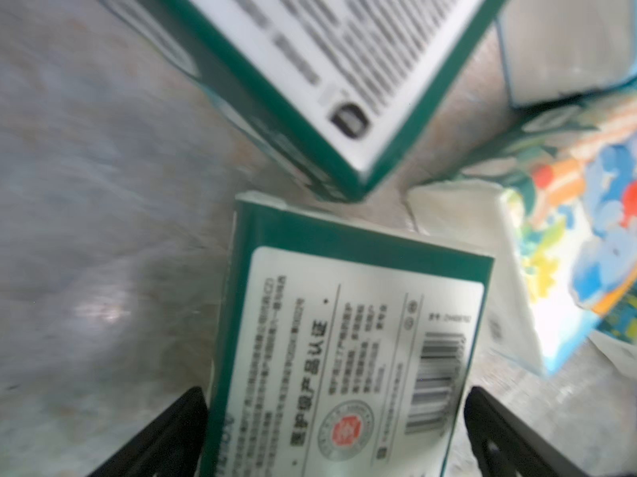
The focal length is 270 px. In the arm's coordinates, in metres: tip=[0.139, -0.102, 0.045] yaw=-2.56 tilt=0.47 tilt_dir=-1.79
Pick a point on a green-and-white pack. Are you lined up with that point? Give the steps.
Green-and-white pack: at (353, 307)
Going straight down, the gripper lands at: (336, 394)
Error right in the image ~ -0.002 m
Error up in the image ~ 0.037 m
Image right, in the arm's axes = (cos(yaw), sin(yaw)) = (cos(-2.56), sin(-2.56)) = (-0.836, -0.549)
Image up, in the arm's axes = (-sin(yaw), cos(yaw)) = (0.549, -0.836)
Move = error right * image right + error up * image up = -0.002 * (-0.836, -0.549) + 0.037 * (0.549, -0.836) = (0.022, -0.030) m
Target = tip + move = (0.139, -0.102) + (0.022, -0.030) = (0.161, -0.132) m
Length of the move = sqrt(0.022**2 + (-0.030)**2) = 0.037 m
Lined up (within 0.02 m)? 0.037 >= 0.02, so no
